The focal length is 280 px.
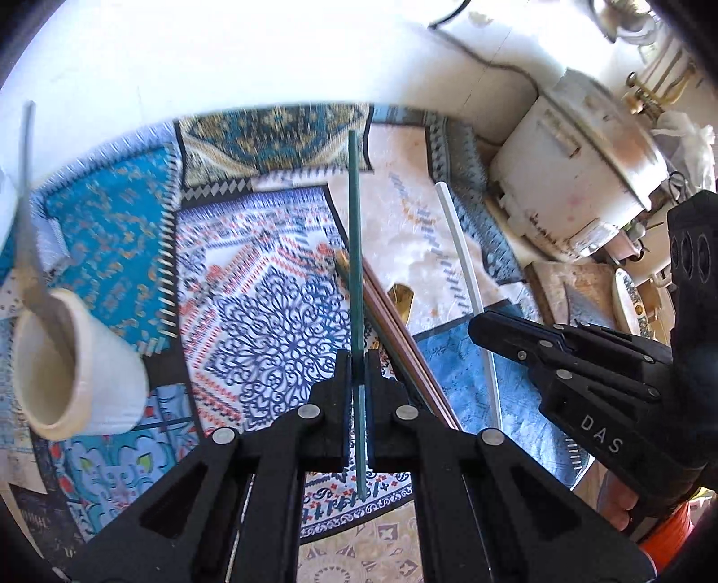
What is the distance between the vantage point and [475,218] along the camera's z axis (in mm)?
361

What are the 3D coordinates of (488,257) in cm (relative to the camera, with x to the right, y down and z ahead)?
(16.0, -3.9, 31.5)

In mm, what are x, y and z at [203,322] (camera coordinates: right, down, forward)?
(-127, 27, 198)

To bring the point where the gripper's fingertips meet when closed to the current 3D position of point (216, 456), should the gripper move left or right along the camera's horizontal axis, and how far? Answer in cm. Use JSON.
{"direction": "left", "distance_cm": 3.8}

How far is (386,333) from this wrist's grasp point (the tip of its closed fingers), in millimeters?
104

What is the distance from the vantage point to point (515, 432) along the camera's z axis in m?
0.231

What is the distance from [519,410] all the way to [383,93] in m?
0.414

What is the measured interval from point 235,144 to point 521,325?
13.28 inches

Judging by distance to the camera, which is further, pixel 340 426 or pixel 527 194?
pixel 527 194

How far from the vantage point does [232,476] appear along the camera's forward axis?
0.181ft

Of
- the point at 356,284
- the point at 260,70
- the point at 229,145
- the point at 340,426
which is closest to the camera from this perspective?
the point at 340,426

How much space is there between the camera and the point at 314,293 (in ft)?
0.785

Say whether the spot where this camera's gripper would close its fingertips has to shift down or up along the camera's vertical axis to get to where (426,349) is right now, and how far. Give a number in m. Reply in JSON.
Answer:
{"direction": "down", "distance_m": 0.022}

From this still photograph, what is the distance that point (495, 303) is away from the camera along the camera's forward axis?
288 mm

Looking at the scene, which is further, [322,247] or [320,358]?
[322,247]

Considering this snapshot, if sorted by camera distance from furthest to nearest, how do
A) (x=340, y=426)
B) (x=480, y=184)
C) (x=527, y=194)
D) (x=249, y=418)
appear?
(x=480, y=184) > (x=527, y=194) > (x=249, y=418) > (x=340, y=426)

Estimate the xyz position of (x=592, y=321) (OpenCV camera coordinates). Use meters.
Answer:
(0.365, 0.051, 0.317)

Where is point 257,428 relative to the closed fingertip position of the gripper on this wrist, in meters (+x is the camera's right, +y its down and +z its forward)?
(-0.076, 0.070, 0.047)

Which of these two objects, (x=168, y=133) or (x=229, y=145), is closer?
(x=168, y=133)

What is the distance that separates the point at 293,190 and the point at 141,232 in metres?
0.174

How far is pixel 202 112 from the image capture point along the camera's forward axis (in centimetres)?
22.8

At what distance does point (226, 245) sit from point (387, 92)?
0.272 m

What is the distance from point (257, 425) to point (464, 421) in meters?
0.182

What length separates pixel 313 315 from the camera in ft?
0.757

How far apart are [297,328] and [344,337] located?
0.040 m

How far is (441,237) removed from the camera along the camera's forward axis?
31.4cm

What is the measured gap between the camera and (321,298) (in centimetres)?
23.9
